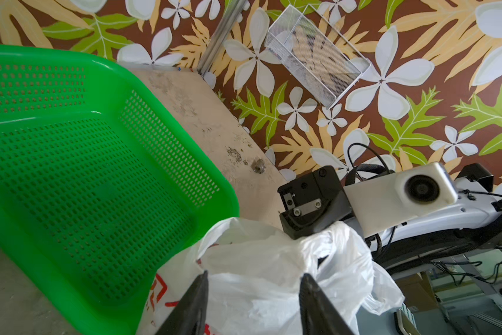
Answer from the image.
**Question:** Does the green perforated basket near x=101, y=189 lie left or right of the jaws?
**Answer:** Left.

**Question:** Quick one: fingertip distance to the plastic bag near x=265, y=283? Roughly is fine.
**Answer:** 0.02 m.

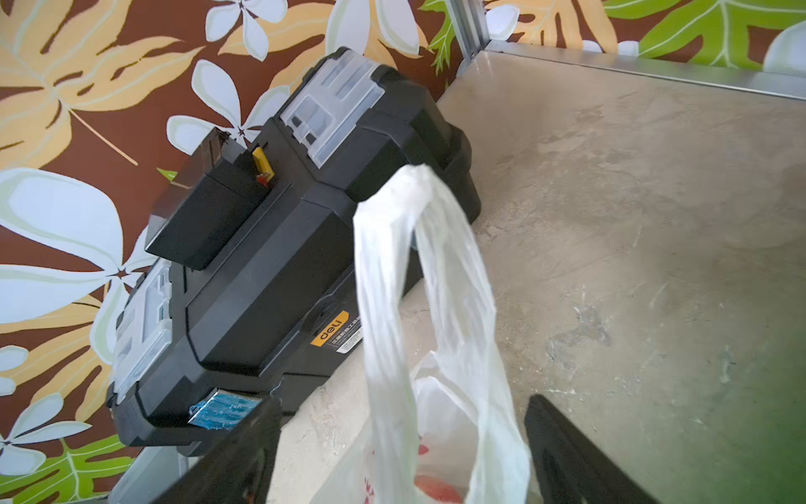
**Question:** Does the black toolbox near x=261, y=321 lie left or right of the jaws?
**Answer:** Left.

